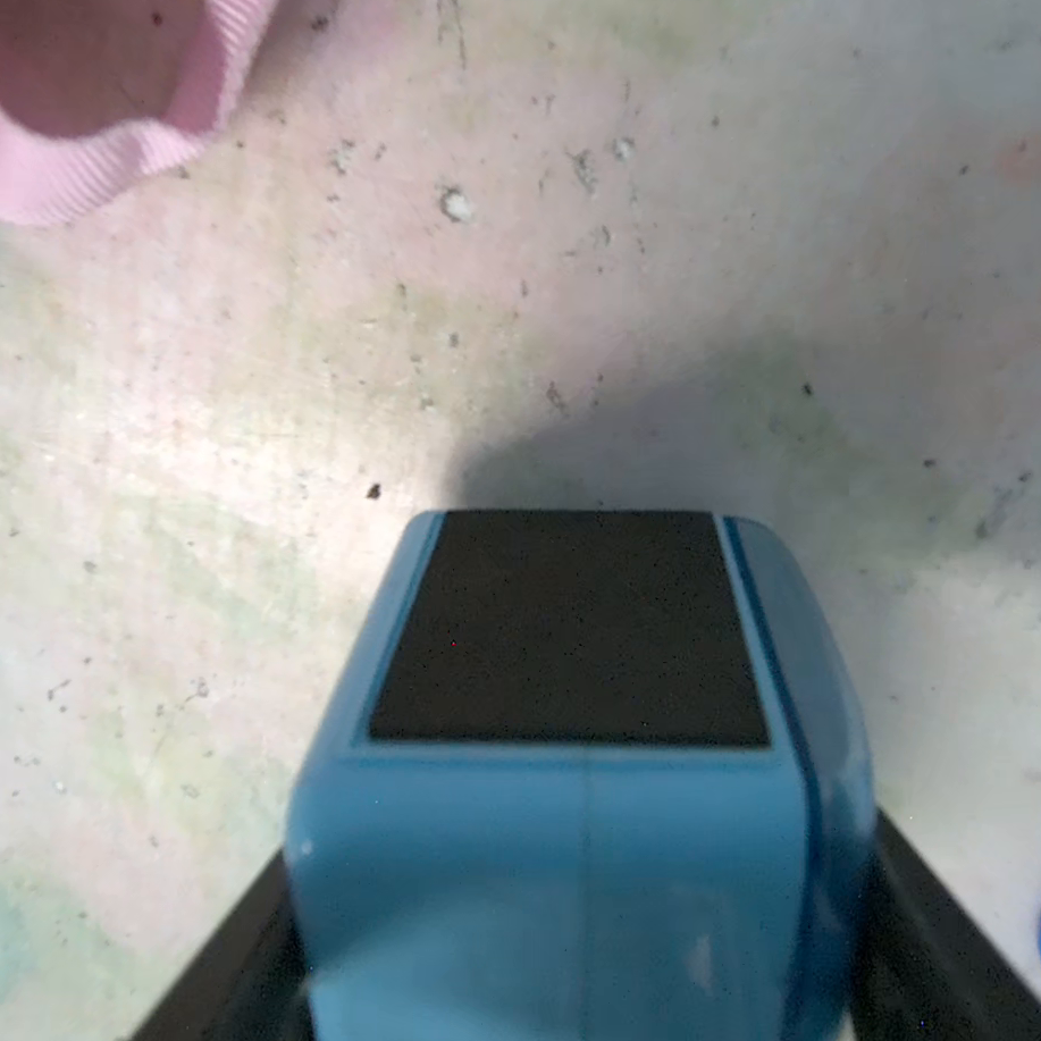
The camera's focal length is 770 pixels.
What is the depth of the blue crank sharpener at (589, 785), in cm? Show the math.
True span ≈ 5.2 cm
Opposite edges: (296, 785), (871, 785)
Apparent span = 871 - 296 = 575 px
Depth = focal length × true span / apparent span = 770 × 5.2 / 575 = 7.0 cm
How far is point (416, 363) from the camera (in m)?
0.121
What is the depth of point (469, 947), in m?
0.068
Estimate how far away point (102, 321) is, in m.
0.123
